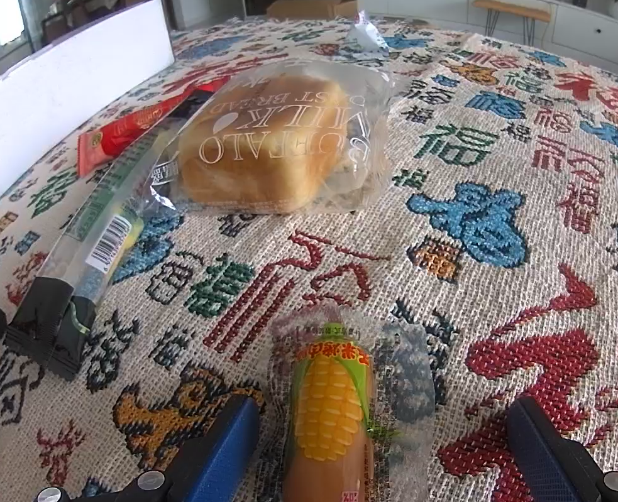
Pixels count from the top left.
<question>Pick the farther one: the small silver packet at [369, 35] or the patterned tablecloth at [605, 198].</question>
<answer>the small silver packet</answer>
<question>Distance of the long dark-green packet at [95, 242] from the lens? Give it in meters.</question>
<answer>~0.166 meters</answer>
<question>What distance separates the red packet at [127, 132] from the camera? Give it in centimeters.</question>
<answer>~25.8 centimeters</answer>
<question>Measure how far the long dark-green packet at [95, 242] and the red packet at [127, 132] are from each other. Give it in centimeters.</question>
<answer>~12.8 centimeters</answer>
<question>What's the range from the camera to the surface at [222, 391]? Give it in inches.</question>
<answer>~4.9 inches</answer>
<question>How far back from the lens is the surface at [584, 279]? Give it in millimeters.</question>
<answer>~134 millimeters</answer>
